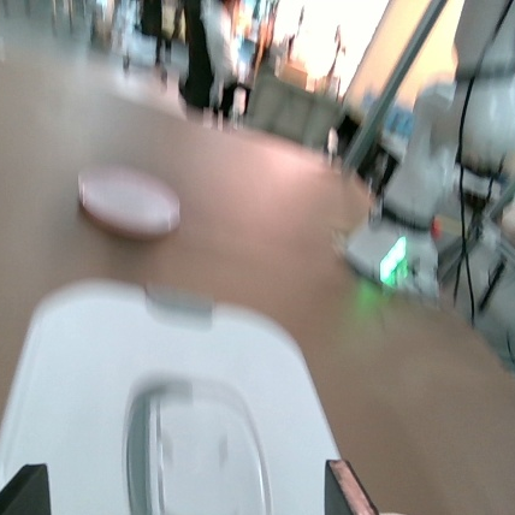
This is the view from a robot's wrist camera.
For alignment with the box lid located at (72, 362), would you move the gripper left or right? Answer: left
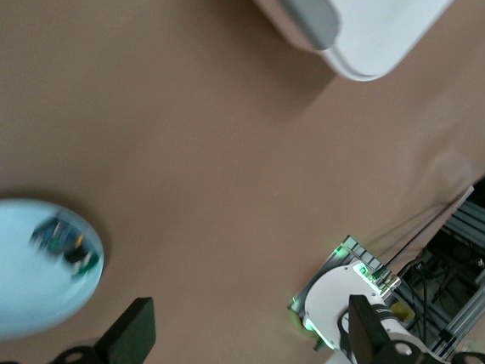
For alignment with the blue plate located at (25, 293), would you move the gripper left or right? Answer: left
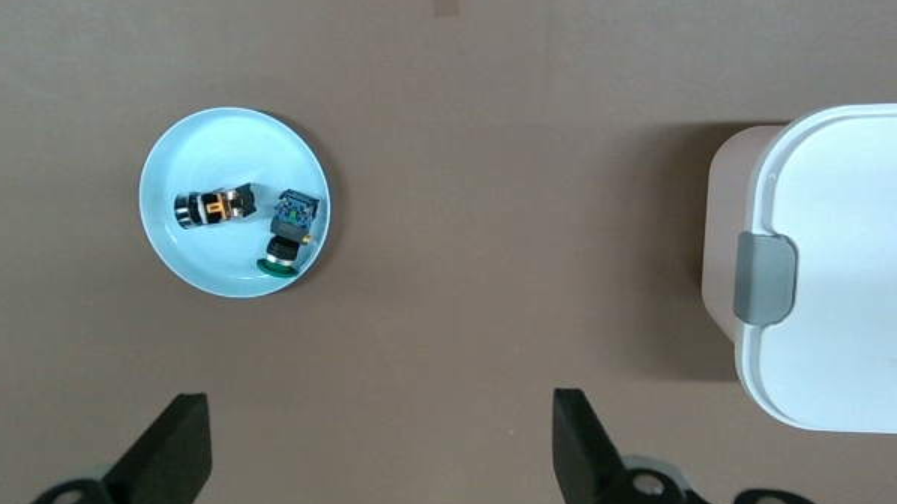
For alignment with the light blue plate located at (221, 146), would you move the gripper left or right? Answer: left
